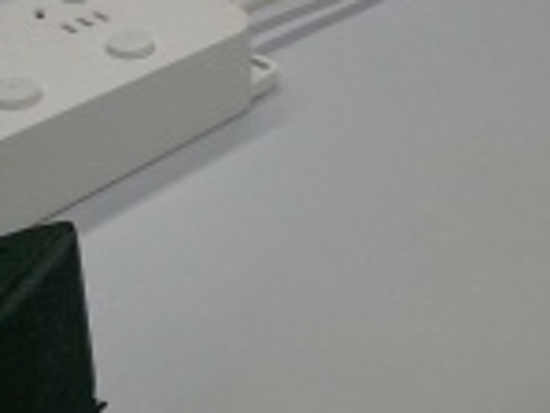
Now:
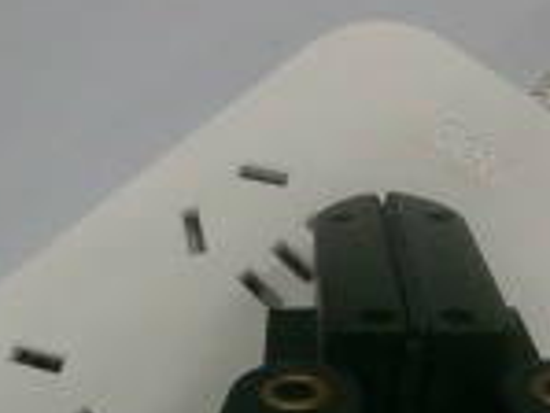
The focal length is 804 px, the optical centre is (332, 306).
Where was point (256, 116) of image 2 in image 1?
out of view
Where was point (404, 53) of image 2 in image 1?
out of view
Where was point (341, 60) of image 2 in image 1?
out of view
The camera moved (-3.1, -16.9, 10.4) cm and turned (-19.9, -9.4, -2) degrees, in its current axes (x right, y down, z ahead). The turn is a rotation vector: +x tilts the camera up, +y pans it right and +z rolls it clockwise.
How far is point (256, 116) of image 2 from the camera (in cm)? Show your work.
Same point in image 1: out of view, so can't triangulate
Depth by eye ≈ 12.7 cm
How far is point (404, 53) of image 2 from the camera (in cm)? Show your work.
Same point in image 1: out of view, so can't triangulate
Depth by eye ≈ 13.2 cm
